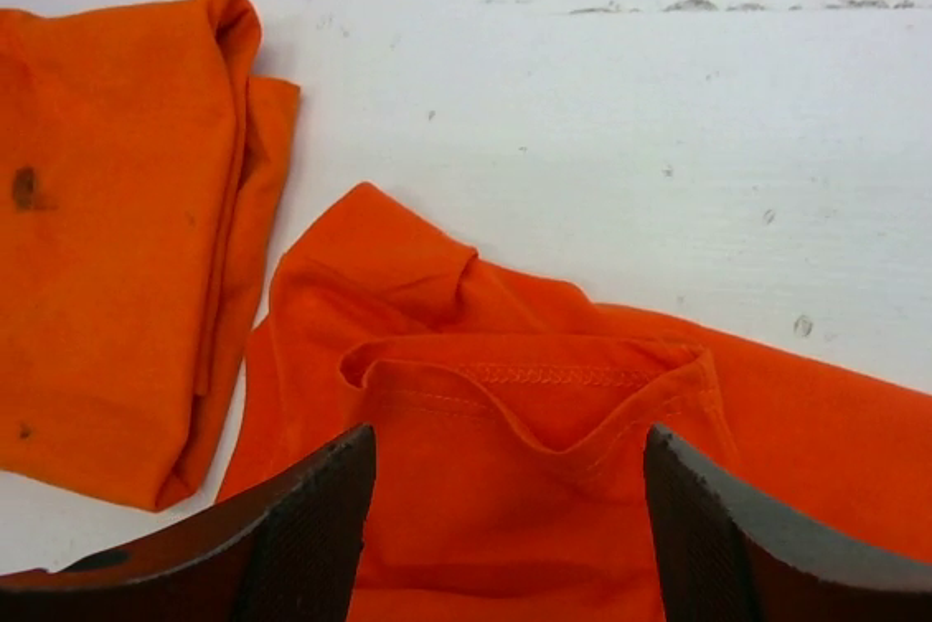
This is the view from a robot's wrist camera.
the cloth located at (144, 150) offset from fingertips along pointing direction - 6.4 in
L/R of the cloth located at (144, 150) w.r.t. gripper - left
